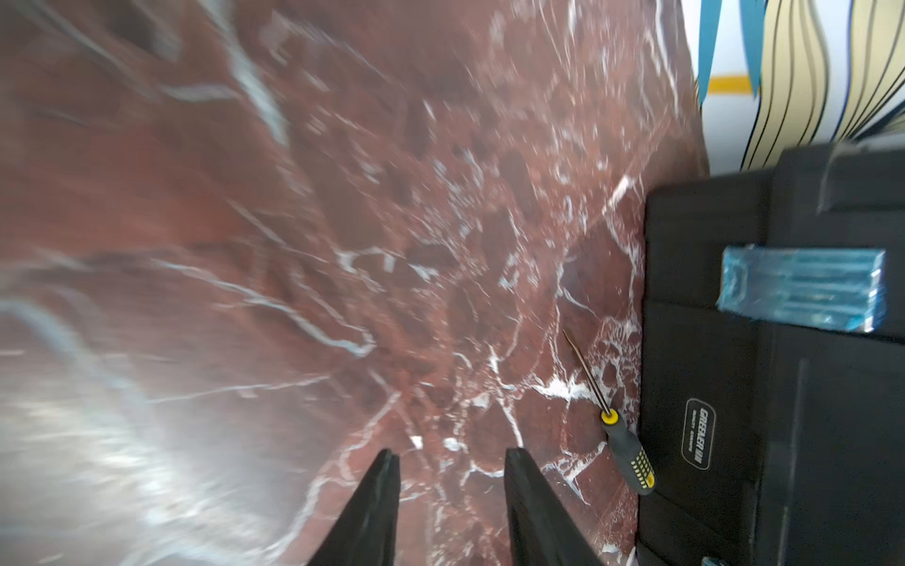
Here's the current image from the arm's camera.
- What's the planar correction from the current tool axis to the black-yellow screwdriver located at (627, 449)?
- The gripper should go 15.6 centimetres right and 16.3 centimetres down.
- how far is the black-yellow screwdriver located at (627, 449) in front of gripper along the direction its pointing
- 12.5 centimetres from the fingertips.
